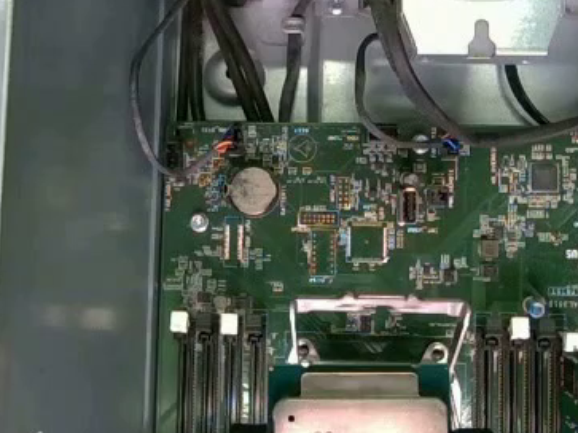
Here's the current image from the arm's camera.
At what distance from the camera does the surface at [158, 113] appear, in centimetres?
That's 26.6 cm.

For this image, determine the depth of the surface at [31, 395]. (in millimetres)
The camera is 167 mm from the surface at [31, 395].

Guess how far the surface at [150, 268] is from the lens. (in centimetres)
The camera is 26.7 cm from the surface at [150, 268].

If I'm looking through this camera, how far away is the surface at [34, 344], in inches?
Its depth is about 6.6 in.

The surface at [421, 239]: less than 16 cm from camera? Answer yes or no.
no

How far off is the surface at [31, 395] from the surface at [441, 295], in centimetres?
I'd say 16.5 cm.

